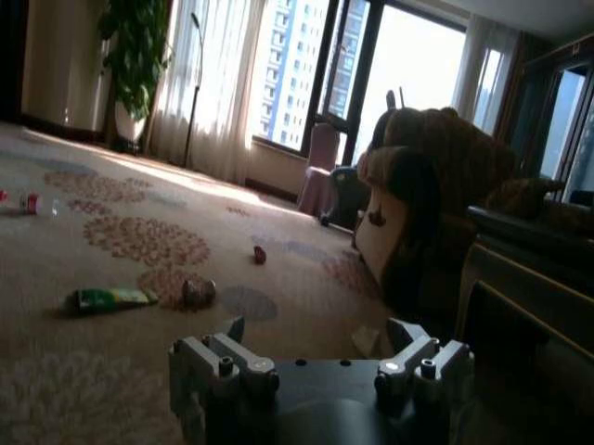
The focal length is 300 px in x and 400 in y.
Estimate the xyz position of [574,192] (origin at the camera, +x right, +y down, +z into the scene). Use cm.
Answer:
(255.7, -23.4, 281.2)

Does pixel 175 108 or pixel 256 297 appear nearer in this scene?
pixel 256 297

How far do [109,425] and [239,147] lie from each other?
11.726 feet

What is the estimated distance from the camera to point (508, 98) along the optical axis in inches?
149.96

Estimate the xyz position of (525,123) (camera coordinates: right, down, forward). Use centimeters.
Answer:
(272.0, -92.7, 362.9)

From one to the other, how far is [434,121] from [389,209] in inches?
29.32

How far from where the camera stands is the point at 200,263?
1.39m

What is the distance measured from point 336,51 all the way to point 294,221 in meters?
1.97

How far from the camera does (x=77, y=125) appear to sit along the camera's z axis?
10.523ft

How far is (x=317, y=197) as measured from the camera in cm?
358.9

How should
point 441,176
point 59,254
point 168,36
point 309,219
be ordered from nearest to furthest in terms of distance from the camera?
point 59,254 < point 441,176 < point 309,219 < point 168,36

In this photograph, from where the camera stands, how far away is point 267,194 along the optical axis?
4.04 m

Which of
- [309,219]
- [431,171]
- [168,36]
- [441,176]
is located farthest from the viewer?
[168,36]

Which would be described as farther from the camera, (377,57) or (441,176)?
(377,57)

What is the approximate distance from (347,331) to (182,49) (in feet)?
12.16

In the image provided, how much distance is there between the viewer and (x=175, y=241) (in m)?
1.54

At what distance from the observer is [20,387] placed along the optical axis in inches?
23.40

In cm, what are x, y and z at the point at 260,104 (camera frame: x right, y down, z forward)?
(-55.7, -124.9, 412.7)

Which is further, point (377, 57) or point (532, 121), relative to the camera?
point (377, 57)

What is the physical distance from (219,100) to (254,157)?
698 mm

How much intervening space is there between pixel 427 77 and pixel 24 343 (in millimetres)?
4569

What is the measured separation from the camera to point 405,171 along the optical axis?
5.115 ft

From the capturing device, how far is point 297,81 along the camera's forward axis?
413.5 centimetres
